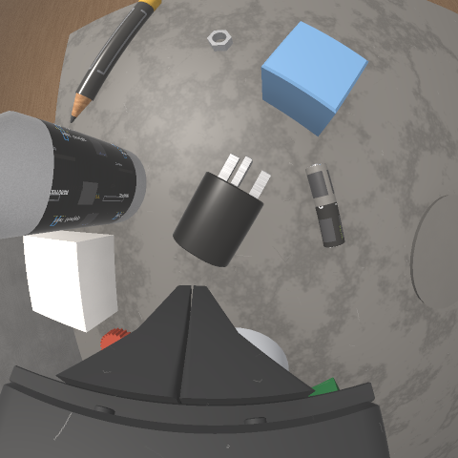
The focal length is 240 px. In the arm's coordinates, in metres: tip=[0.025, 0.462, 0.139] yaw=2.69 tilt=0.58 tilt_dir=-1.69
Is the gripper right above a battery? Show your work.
Battery: pixel (325, 205)
Where the gripper would land: (214, 263)
Offset right in the image ~ 0.063 m
Offset up in the image ~ 0.032 m
Image right, in the arm's axes = (cos(yaw), sin(yaw)) = (cos(2.69), sin(2.69)) = (-0.900, 0.436)
Image up, in the arm's axes = (-sin(yaw), cos(yaw)) = (-0.436, -0.900)
Move = offset right * image right + offset up * image up = 0.063 * (-0.900, 0.436) + 0.032 * (-0.436, -0.900) = (-0.071, -0.001) m
New position = tip + move = (0.025, 0.462) + (-0.071, -0.001) = (-0.046, 0.461) m
Distance to move = sqrt((-0.071)**2 + (-0.001)**2) = 0.071 m
Lined up (within 0.02 m)? 0.071 >= 0.02, so no
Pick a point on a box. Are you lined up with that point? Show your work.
Box: pixel (72, 277)
Where the gripper would land: (214, 263)
Offset right in the image ~ -0.093 m
Offset up in the image ~ -0.015 m
Image right, in the arm's axes = (cos(yaw), sin(yaw)) = (cos(2.69), sin(2.69)) = (-0.900, 0.436)
Image up, in the arm's axes = (-sin(yaw), cos(yaw)) = (-0.436, -0.900)
Move = offset right * image right + offset up * image up = -0.093 * (-0.900, 0.436) + (-0.015) * (-0.436, -0.900) = (0.090, -0.027) m
New position = tip + move = (0.025, 0.462) + (0.090, -0.027) = (0.115, 0.435) m
Distance to move = sqrt(0.090**2 + (-0.027)**2) = 0.094 m
Lined up (within 0.02 m)? 0.094 >= 0.02, so no
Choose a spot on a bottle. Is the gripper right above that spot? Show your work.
Bottle: pixel (22, 176)
Where the gripper would land: (214, 263)
Offset right in the image ~ -0.058 m
Offset up in the image ~ 0.043 m
Image right, in the arm's axes = (cos(yaw), sin(yaw)) = (cos(2.69), sin(2.69)) = (-0.900, 0.436)
Image up, in the arm's axes = (-sin(yaw), cos(yaw)) = (-0.436, -0.900)
Move = offset right * image right + offset up * image up = -0.058 * (-0.900, 0.436) + 0.043 * (-0.436, -0.900) = (0.033, -0.064) m
New position = tip + move = (0.025, 0.462) + (0.033, -0.064) = (0.058, 0.398) m
Distance to move = sqrt(0.033**2 + (-0.064)**2) = 0.072 m
Lined up (within 0.02 m)? 0.072 >= 0.02, so no
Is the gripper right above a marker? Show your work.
Marker: pixel (112, 53)
Where the gripper would land: (214, 263)
Offset right in the image ~ -0.089 m
Offset up in the image ~ 0.161 m
Image right, in the arm's axes = (cos(yaw), sin(yaw)) = (cos(2.69), sin(2.69)) = (-0.900, 0.436)
Image up, in the arm's axes = (-sin(yaw), cos(yaw)) = (-0.436, -0.900)
Move = offset right * image right + offset up * image up = -0.089 * (-0.900, 0.436) + 0.161 * (-0.436, -0.900) = (0.010, -0.184) m
New position = tip + move = (0.025, 0.462) + (0.010, -0.184) = (0.035, 0.278) m
Distance to move = sqrt(0.010**2 + (-0.184)**2) = 0.184 m
Lined up (within 0.02 m)? 0.184 >= 0.02, so no
